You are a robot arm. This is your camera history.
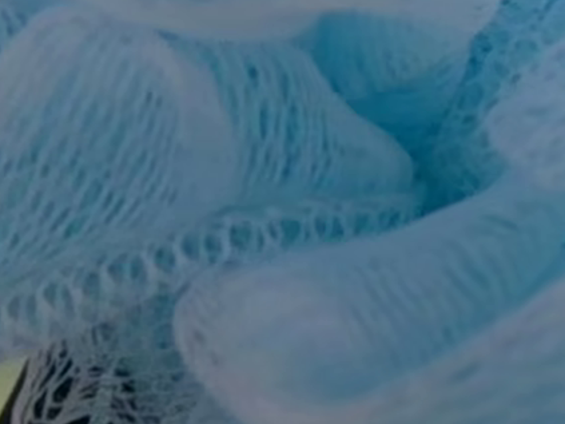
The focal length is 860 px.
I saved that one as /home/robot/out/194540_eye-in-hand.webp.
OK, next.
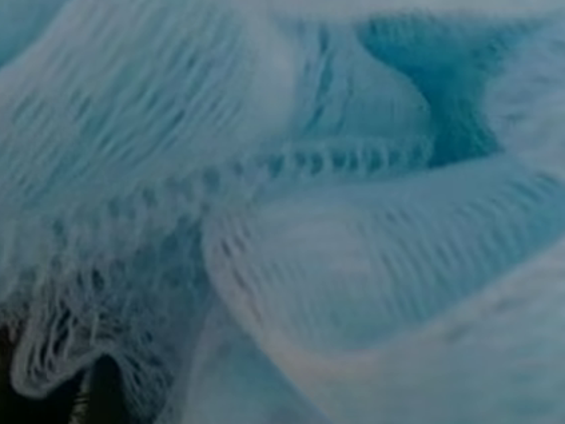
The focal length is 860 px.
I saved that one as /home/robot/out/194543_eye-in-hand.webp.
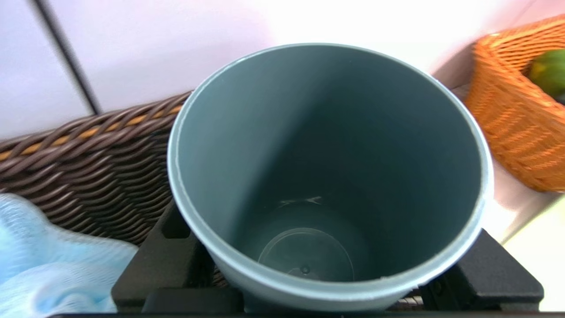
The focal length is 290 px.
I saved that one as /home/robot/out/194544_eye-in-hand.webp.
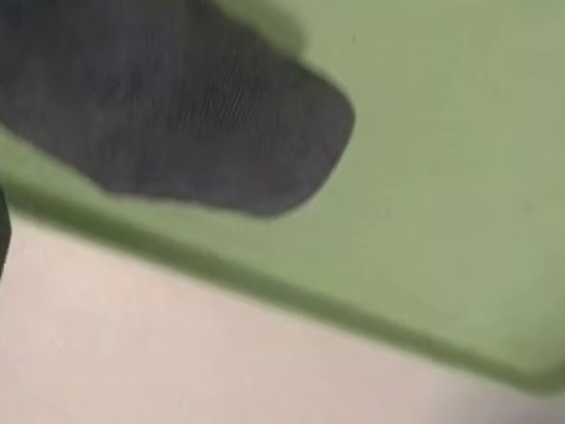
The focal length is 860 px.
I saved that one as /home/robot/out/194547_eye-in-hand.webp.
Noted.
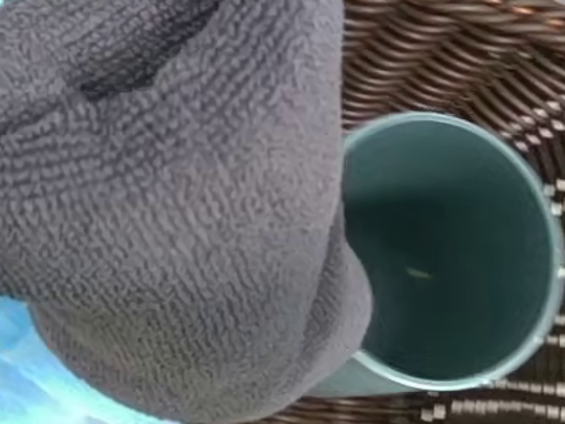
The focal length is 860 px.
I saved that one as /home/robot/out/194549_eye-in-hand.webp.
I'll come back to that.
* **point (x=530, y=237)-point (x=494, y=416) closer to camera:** point (x=530, y=237)
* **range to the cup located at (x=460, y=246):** 27.3 cm
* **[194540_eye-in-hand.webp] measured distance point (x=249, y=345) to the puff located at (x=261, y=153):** 2.5 cm
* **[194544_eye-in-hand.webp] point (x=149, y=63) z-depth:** 12.7 cm
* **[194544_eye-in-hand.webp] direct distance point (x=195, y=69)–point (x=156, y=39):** 2.6 cm
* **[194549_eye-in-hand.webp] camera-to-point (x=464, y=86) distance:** 30.3 cm
